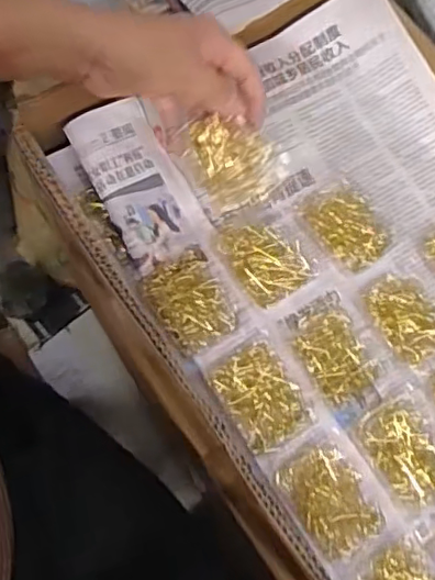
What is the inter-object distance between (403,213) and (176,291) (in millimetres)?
201

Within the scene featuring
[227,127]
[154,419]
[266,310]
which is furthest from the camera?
[154,419]

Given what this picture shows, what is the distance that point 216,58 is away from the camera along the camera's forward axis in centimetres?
39.6

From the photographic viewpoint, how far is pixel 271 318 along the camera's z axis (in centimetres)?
47.8

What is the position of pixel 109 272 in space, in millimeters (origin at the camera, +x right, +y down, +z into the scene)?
(-74, -12, 433)

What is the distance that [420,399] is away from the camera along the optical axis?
1.569 ft

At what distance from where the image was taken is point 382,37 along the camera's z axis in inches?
20.77

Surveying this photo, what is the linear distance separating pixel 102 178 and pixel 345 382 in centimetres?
23.6

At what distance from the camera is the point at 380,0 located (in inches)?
20.38

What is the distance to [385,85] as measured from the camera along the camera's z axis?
0.537 metres

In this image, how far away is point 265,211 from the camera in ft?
1.649

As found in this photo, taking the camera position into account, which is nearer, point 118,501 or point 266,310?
point 266,310

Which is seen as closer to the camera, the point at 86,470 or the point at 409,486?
the point at 409,486

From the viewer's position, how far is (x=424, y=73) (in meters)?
0.515

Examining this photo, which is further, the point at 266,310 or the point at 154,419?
the point at 154,419

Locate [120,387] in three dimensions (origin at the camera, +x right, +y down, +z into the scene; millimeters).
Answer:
(-172, 170, 1121)

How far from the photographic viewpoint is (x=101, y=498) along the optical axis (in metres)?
0.521

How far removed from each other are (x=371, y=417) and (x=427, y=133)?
0.805 ft

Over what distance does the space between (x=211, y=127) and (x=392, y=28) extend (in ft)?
0.685

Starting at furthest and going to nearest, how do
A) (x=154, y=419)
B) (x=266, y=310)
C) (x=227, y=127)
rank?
(x=154, y=419) > (x=266, y=310) > (x=227, y=127)

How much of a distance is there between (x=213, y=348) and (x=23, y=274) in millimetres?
731

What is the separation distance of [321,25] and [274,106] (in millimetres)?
85

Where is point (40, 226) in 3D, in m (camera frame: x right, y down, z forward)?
(-0.278, -0.099, 0.981)
